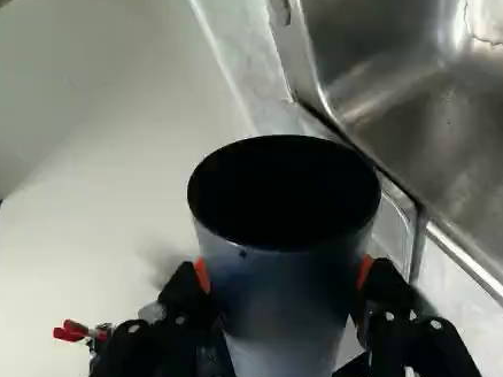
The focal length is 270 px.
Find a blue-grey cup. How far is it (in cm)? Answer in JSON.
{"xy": [284, 206], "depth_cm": 17.1}
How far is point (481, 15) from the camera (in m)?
0.32
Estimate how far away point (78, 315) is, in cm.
67.7
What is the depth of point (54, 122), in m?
0.41
